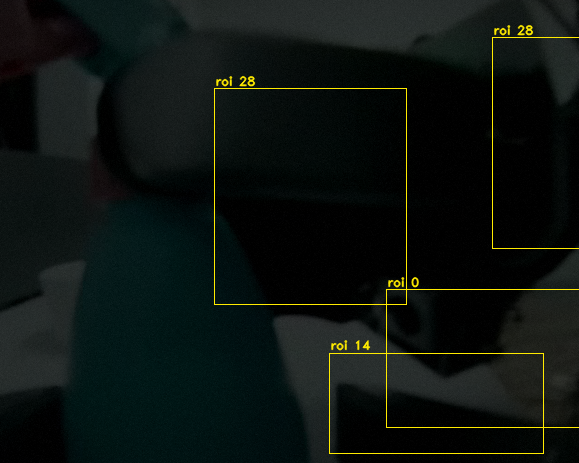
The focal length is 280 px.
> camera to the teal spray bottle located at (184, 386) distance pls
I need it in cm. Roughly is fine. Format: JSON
{"answer_cm": 4}
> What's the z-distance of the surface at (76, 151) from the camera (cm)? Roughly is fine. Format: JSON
{"answer_cm": 69}
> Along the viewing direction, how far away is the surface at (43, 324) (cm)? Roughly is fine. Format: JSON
{"answer_cm": 24}
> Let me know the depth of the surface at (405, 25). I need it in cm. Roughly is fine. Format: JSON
{"answer_cm": 189}
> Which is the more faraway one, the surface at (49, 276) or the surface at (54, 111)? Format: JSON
{"answer": "surface at (54, 111)"}
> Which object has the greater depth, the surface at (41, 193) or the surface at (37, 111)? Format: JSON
{"answer": "surface at (37, 111)"}
